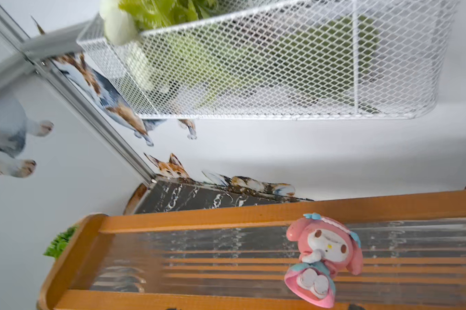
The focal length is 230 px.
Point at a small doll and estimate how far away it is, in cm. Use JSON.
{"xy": [328, 244], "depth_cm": 16.6}
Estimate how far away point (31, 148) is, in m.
0.545
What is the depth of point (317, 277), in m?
0.157
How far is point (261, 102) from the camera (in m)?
0.257
